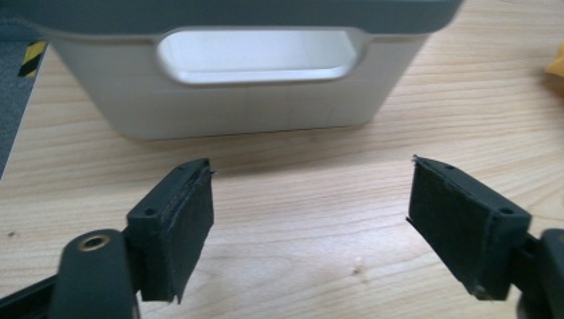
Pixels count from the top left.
Question: How far does the grey basket at <253, 100> lie from the point of view of this shot?
Answer: 14.9 cm

Question: does the spot at <136, 85> sit closer to the lens than the spot at <92, 48> does
Answer: no

Question: How far do you reckon the spot at <152, 271> is from the grey basket at <253, 100>?
Answer: 10.1 cm

Question: How far is the spot at <192, 291> to the spot at <283, 301>?
Answer: 4.1 cm

Question: Now find how far the spot at <49, 194> is from the spot at <387, 21>.
Answer: 17.8 cm

Question: Estimate the extra distance from the camera to the spot at <283, 301> compared with the spot at <152, 271>.
Answer: 6.4 cm

Question: What's the range from the camera to the spot at <387, 21>?
Answer: 11.6 cm

